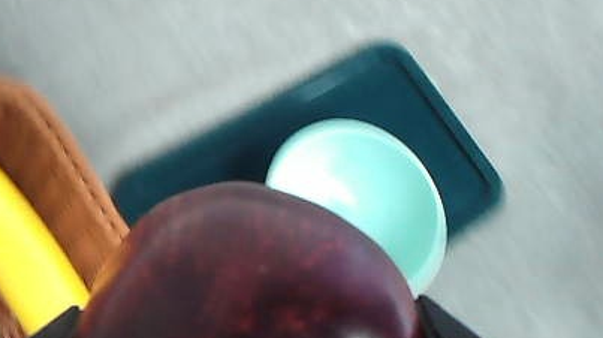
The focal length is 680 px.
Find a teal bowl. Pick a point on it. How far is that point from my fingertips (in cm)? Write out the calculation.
Where the fingertips would meet: at (256, 321), depth ≈ 12.3 cm
Teal bowl: at (344, 165), depth ≈ 47.5 cm
Forward = object depth - fingertip depth = 47.5 - 12.3 = 35.2 cm
Right of the fingertips ≈ 6.5 cm
Down from the fingertips ≈ -2.4 cm
Straight-line distance = sqrt(forward^2 + right^2 + down^2) = sqrt(35.2^2 + 6.5^2 + (-2.4)^2) = 35.9 cm
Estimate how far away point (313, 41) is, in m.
0.541
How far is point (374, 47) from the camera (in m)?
0.552
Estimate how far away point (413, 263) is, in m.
0.442
